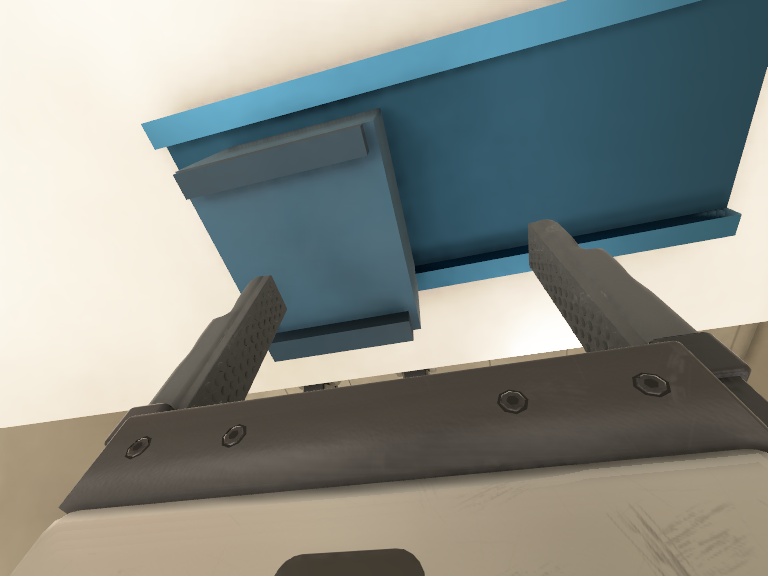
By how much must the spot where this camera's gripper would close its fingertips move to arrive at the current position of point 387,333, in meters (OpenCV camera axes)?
(-0.004, 0.035, 0.052)

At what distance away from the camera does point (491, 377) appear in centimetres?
6.2

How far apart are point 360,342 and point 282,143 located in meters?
0.116

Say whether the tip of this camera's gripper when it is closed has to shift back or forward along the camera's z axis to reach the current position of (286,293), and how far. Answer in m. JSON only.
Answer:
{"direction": "forward", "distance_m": 0.052}

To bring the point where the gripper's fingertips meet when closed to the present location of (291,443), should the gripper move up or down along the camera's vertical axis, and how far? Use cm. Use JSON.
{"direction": "down", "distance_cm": 3.5}

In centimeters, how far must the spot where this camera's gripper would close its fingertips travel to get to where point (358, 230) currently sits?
4.1

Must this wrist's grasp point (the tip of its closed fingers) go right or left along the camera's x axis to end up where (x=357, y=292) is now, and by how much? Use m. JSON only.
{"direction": "left", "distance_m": 0.021}

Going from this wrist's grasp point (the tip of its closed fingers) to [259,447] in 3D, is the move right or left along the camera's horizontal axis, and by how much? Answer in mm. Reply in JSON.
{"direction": "left", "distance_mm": 28}

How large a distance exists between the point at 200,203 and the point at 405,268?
112 millimetres

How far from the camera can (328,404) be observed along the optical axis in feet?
0.215

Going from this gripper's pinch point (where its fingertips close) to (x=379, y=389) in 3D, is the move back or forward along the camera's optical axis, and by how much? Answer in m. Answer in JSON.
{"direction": "back", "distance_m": 0.087}

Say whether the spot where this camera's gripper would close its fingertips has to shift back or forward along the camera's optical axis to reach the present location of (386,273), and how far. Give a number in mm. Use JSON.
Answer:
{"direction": "forward", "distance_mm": 42}

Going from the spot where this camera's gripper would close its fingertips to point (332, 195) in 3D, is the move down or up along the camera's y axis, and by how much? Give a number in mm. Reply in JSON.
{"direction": "up", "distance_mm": 38}

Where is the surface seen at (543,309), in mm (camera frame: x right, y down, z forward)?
(141, 19, 305)

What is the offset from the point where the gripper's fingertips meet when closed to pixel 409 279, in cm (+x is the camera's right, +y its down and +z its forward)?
(0.9, 0.3, 4.4)

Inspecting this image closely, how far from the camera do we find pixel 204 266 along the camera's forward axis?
296 millimetres

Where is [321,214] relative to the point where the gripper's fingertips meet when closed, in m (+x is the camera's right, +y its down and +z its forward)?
(-0.038, -0.030, 0.025)

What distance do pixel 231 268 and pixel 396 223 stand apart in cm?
9.8

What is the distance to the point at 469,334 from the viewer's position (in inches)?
12.75

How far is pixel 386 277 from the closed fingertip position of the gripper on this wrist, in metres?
0.044
